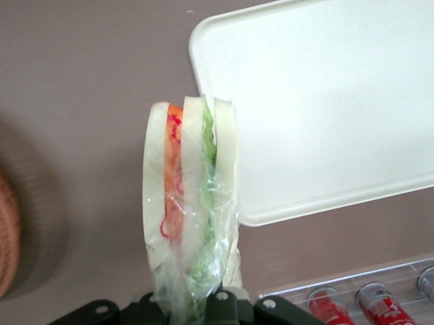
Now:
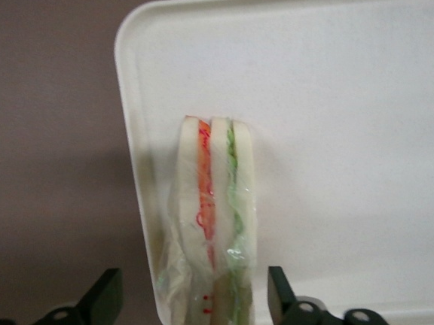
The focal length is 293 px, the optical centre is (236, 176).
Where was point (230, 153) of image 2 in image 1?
moved
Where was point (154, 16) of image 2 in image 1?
[211, 25]
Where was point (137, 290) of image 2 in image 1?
hidden
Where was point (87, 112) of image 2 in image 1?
[175, 90]
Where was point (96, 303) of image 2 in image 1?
on the gripper
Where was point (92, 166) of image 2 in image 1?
hidden
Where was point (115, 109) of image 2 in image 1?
[192, 86]
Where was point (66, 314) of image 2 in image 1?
on the gripper
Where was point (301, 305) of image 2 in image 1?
on the gripper
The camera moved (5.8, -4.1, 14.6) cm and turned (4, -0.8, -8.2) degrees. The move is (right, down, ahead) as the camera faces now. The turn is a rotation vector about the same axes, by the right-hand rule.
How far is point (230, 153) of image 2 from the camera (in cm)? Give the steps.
Match in image 1: it moved, so can't triangulate
Estimated depth ≈ 19.5 cm
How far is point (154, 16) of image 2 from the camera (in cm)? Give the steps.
Match in image 1: (211, 25)
Lens distortion: small
Without the rotation = (211, 25) rotated by (-4, 0.8, 8.2) degrees = (235, 48)
Shift in x = 235 − 154 = 81 px
Pixels from centre = 235 − 236 = -1 px
Depth = (focal length × move right − pixels from centre × move ahead) / shift = (293 × 5.8 − (-1) × 14.6) / 81 = (1699.4 − (-14.6)) / 81 = 1714 / 81 = 21.2 cm
